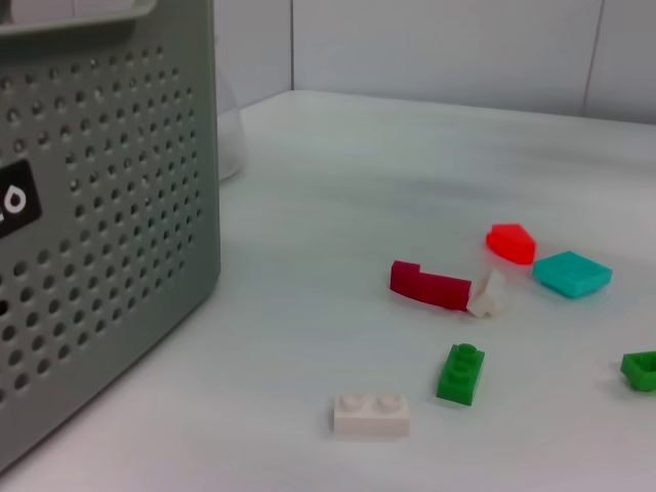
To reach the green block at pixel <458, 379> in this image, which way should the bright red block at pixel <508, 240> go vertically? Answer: Down
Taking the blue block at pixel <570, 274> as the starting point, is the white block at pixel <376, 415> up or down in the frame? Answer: Down
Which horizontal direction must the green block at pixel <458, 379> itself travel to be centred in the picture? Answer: Left
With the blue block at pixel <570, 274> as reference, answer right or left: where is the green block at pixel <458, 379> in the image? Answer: Left
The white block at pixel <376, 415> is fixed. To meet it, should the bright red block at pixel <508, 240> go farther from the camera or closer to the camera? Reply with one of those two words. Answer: Closer
